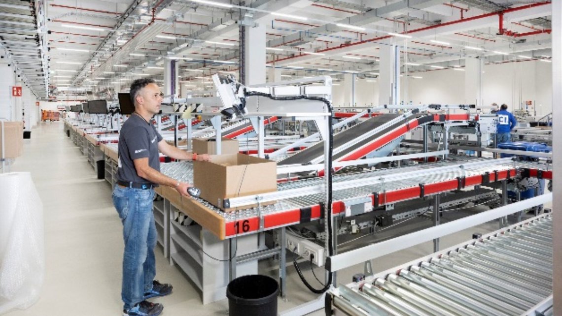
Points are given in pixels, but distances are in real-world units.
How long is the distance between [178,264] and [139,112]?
5.29 ft

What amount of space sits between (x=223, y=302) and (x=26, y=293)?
1.52m

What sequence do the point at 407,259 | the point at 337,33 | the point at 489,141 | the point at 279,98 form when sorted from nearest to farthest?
the point at 279,98
the point at 407,259
the point at 489,141
the point at 337,33

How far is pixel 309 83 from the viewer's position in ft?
11.3

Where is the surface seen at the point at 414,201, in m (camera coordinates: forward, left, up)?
(5.04, -1.72, -0.55)

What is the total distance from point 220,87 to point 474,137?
9.21 metres

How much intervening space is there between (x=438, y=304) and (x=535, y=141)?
7.27 meters

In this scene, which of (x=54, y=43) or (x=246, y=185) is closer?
(x=246, y=185)

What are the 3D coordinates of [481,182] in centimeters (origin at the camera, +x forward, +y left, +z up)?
(402, -205, -25)

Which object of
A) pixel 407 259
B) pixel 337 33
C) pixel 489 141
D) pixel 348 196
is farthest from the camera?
pixel 337 33

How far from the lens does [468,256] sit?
6.04 feet

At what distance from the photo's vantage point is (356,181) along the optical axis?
318 centimetres

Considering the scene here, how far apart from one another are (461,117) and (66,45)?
47.7ft

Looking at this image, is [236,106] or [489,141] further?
[489,141]

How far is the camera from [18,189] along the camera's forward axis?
324cm

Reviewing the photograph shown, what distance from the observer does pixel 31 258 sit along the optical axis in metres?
3.06

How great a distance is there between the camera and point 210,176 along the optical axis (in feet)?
9.05

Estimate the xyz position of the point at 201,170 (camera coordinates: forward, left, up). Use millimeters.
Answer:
(2873, 578, -88)

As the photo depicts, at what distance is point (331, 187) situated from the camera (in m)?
2.63

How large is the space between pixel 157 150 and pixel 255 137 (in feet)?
16.3

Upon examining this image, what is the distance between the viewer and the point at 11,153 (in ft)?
18.7

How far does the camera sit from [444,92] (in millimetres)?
21594

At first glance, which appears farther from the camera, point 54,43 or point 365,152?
point 54,43
